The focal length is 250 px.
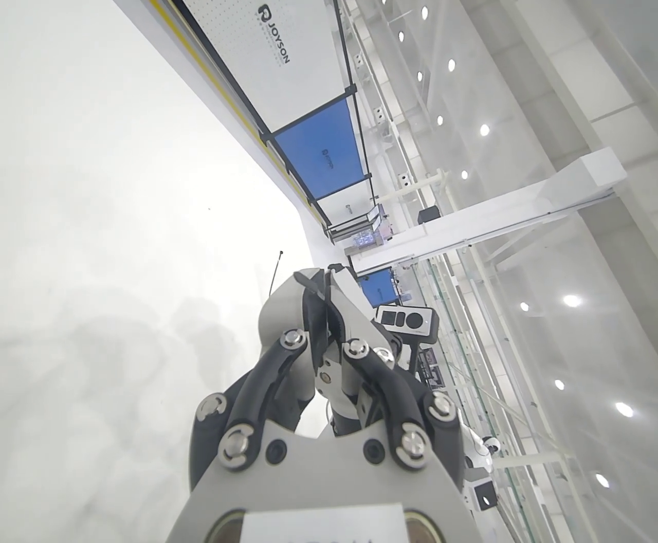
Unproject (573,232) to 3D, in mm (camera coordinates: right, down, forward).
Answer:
(3022, -663, 2749)

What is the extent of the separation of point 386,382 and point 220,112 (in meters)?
2.061

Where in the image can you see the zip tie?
(276, 272)

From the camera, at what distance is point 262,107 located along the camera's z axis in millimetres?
1929

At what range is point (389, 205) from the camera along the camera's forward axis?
500.1cm

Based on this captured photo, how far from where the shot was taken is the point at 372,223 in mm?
4097

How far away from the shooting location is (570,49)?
2132mm

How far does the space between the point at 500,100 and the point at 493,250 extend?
7.724ft

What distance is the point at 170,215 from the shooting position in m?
0.252

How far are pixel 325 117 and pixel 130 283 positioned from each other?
253.8cm

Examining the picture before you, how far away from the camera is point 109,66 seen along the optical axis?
22.6 centimetres

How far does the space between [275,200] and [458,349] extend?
5725mm

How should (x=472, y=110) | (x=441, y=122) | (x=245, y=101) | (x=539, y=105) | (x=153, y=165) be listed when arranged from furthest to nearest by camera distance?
(x=441, y=122) → (x=472, y=110) → (x=539, y=105) → (x=245, y=101) → (x=153, y=165)

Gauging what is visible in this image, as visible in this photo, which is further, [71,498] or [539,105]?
[539,105]

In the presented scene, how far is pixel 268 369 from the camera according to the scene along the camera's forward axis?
0.081m

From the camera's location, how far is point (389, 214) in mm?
4962

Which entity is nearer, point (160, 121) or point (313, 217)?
point (160, 121)

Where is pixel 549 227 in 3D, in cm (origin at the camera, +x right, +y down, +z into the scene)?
(302.8, -81.1, 308.0)
